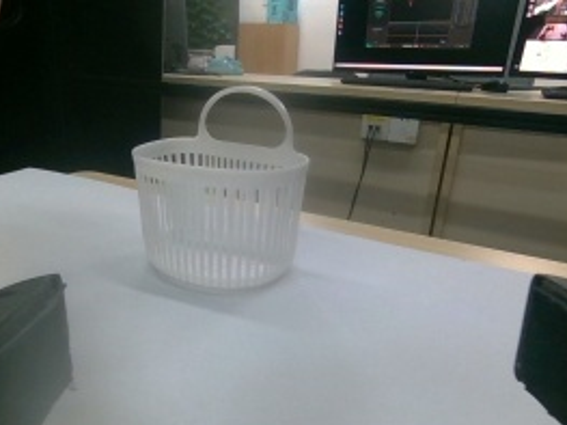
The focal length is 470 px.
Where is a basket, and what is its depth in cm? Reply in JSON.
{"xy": [220, 188], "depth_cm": 31.7}
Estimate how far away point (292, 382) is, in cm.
25.9
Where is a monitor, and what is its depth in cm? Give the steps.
Location: (417, 37)
Edges: (337, 38), (512, 38)
Size in pixels = 512 − 337 = 175 px
Physical size ≈ 58.7 cm
Depth = focal length × physical size / size in pixels = 470 × 58.7 / 175 = 157.7 cm
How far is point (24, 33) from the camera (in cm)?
121.3
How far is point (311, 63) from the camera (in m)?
2.542
